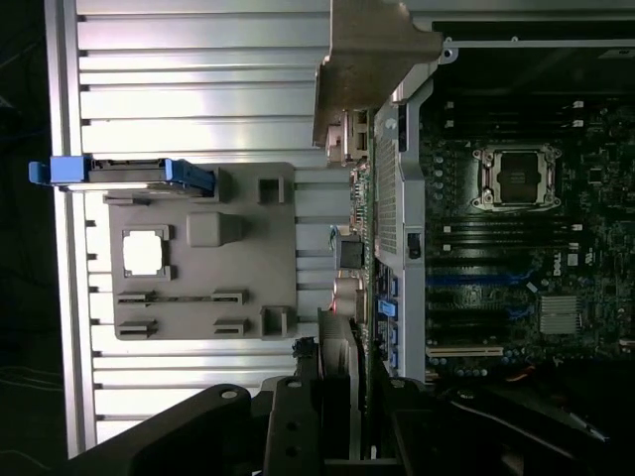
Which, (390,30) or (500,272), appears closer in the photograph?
(390,30)

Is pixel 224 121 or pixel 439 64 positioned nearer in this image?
pixel 439 64

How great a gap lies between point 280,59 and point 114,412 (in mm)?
475

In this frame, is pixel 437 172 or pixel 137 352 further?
pixel 137 352

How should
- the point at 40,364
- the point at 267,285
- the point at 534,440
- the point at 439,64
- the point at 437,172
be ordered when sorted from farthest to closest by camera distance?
1. the point at 40,364
2. the point at 267,285
3. the point at 437,172
4. the point at 439,64
5. the point at 534,440

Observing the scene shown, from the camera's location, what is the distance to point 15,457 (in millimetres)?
1383

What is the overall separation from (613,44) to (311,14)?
0.993 feet

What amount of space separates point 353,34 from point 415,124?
0.23 m

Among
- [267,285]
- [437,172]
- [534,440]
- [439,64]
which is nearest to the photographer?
[534,440]

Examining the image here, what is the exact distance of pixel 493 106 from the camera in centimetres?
43.7

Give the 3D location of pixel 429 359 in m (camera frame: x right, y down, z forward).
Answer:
(0.131, 0.136, 0.453)

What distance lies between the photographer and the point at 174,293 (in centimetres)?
46.4

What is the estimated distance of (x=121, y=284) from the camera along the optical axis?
0.46 metres

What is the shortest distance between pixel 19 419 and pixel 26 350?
260 millimetres

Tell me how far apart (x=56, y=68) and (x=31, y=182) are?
3.478 ft

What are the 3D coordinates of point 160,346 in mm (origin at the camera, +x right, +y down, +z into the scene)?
(-191, 127, 476)

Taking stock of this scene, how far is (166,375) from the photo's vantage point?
0.48 m

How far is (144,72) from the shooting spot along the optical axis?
45.8cm

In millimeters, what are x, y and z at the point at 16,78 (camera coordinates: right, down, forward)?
(-1007, -552, 1297)

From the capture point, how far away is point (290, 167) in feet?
1.50

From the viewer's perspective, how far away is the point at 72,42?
0.46m

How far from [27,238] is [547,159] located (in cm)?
151.4

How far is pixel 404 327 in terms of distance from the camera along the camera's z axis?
0.30 metres
